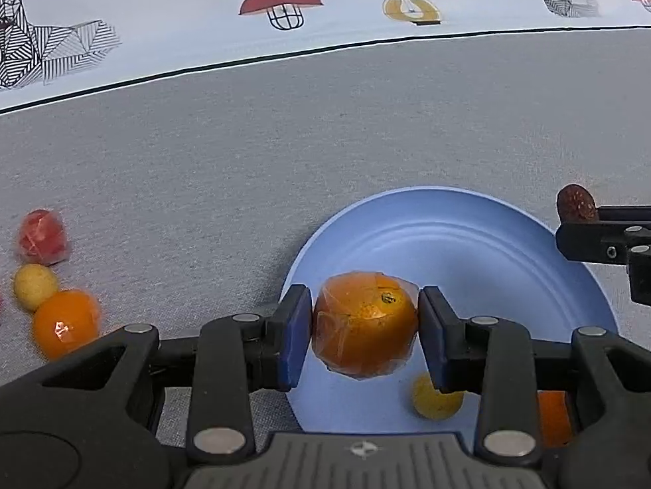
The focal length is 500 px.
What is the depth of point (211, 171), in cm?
31.0
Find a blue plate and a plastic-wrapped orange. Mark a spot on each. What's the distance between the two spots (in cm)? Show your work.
Blue plate: at (449, 226), depth ≈ 30.8 cm
Plastic-wrapped orange: at (366, 325), depth ≈ 14.0 cm
Difference across the image ≈ 5.3 cm
Depth difference = 30.8 - 14.0 = 16.8 cm
Straight-line distance = √(difference across the image² + depth difference²) = √(5.3² + 16.8²) = 17.6 cm
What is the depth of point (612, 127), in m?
0.445
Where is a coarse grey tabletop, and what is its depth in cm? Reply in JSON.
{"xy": [250, 133], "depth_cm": 34.0}
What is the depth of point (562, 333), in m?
0.274
